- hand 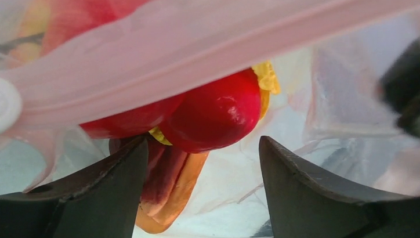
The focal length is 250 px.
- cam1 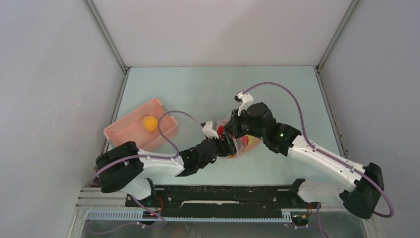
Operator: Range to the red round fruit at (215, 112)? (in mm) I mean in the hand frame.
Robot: 124
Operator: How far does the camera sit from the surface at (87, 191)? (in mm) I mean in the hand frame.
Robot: 75
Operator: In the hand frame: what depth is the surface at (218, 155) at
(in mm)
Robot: 305
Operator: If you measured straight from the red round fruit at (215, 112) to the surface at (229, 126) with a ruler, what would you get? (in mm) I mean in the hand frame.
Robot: 11
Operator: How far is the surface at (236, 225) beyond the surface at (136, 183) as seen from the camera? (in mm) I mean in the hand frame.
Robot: 177
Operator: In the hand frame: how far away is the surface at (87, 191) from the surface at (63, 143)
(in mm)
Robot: 139
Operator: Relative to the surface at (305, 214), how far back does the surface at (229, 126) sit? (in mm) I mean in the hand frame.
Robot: 43
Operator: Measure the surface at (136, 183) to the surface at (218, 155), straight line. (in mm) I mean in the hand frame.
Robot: 186
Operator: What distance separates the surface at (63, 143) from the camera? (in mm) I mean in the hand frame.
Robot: 192
